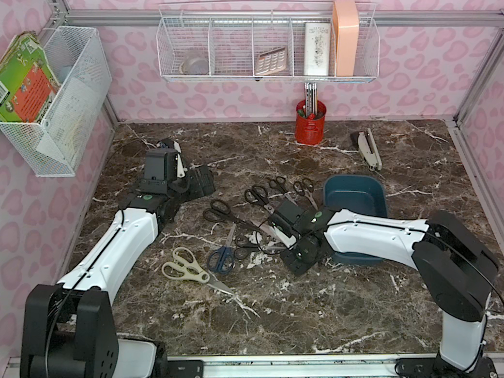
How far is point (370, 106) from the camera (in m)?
1.240
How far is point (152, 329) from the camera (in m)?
0.820
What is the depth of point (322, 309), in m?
0.842
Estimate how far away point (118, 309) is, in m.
0.848
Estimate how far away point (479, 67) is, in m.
1.113
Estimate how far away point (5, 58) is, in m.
0.688
